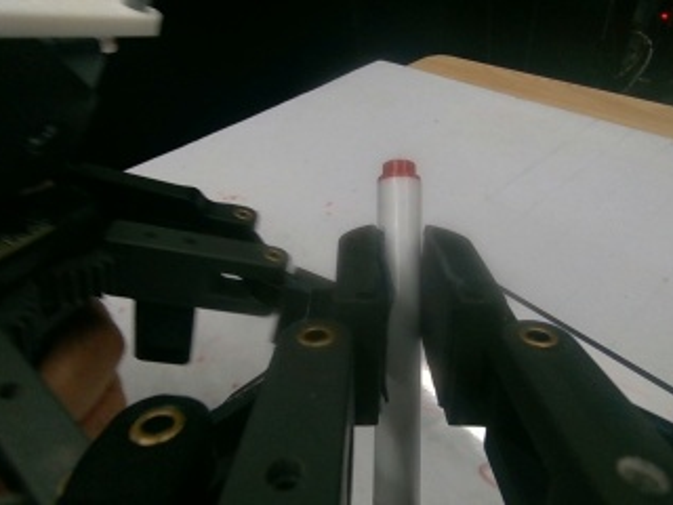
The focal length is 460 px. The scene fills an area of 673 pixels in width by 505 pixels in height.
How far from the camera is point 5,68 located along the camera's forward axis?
9.5cm

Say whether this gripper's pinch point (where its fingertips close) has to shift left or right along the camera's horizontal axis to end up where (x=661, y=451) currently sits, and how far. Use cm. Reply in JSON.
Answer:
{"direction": "right", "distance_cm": 2.0}

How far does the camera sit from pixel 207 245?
12.5 cm

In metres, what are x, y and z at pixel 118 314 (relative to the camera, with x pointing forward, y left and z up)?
(0.284, 0.131, -0.038)

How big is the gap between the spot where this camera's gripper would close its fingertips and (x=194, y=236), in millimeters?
57

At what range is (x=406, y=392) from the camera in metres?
0.094

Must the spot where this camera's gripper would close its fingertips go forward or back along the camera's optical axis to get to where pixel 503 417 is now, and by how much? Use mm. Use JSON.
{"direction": "back", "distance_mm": 42}

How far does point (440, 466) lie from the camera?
0.181 m

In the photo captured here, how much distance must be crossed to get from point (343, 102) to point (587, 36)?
125.0 cm

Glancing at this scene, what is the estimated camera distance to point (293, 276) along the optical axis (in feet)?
0.417

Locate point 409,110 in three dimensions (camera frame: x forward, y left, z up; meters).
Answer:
(0.439, -0.071, 0.138)

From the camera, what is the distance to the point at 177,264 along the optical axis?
0.398ft

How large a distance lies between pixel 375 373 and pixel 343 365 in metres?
0.015

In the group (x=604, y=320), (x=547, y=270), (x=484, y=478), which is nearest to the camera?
(x=484, y=478)

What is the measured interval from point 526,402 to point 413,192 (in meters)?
0.048

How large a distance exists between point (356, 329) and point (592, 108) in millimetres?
452

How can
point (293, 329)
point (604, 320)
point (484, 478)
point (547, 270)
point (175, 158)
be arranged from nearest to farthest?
point (293, 329)
point (484, 478)
point (604, 320)
point (547, 270)
point (175, 158)

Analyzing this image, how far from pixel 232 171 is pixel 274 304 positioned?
0.289m

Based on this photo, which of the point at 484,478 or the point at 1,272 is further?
the point at 484,478

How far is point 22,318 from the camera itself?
0.340 ft

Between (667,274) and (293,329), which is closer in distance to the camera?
(293,329)

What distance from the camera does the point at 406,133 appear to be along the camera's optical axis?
0.406 meters

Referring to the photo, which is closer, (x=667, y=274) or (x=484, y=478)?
(x=484, y=478)

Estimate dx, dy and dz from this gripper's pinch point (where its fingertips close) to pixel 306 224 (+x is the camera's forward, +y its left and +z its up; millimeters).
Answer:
(214, 36, 26)

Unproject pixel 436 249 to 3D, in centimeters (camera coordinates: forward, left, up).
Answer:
(8.9, -2.0, 0.1)

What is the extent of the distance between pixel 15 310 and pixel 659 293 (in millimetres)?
272

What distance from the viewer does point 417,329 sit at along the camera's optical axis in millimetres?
96
